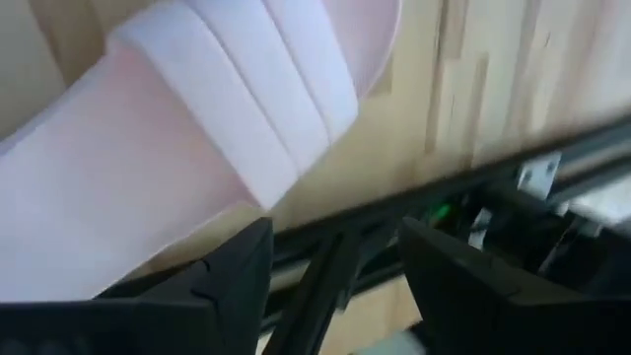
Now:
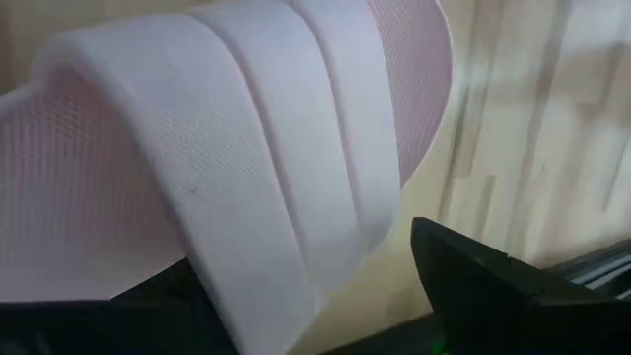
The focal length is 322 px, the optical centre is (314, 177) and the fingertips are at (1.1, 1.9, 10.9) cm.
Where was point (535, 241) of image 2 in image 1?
[543, 115]
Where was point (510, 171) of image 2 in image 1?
[507, 42]
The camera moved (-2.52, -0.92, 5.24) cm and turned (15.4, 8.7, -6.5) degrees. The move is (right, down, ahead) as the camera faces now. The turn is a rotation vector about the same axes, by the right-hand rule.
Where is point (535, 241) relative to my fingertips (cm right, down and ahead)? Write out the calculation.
Same point in image 1: (543, 115)
Lens distortion: small
With the camera's turn undone = (543, 115) rotated by (-15.4, -8.7, 6.5) degrees = (475, 225)
Parallax in x = 475 − 535 = -60 px
Pixels from centre = 475 − 314 = 161 px
Depth = (focal length × move right − pixels from centre × move ahead) / parallax = (322 × (-2.52) − 161 × 5.24) / (-60) = (-811.44 − 843.64) / (-60) = -1655.08 / (-60) = 27.6 cm
Right of the camera ≈ 19.2 cm
Down from the camera ≈ 5.5 cm
From the fingertips = (right, down, depth) − fingertips = (19.2, 5.5, 27.6) − (1.1, 1.9, 10.9) = (18.1, 3.6, 16.7) cm
Between the fingers? no
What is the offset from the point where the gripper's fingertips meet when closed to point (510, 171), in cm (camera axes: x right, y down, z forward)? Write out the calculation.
Same point in image 1: (507, 42)
Lens distortion: small
With the camera's turn undone = (507, 42) rotated by (-15.4, -8.7, 6.5) degrees = (444, 158)
Parallax in x = 444 − 510 = -66 px
Pixels from centre = 444 − 314 = 130 px
Depth = (focal length × move right − pixels from centre × move ahead) / parallax = (322 × (-2.52) − 130 × 5.24) / (-66) = (-811.44 − 681.2) / (-66) = -1492.64 / (-66) = 22.6 cm
Right of the camera ≈ 13.9 cm
Down from the camera ≈ -0.5 cm
From the fingertips = (right, down, depth) − fingertips = (13.9, -0.5, 22.6) − (1.1, 1.9, 10.9) = (12.8, -2.4, 11.7) cm
Between the fingers? no
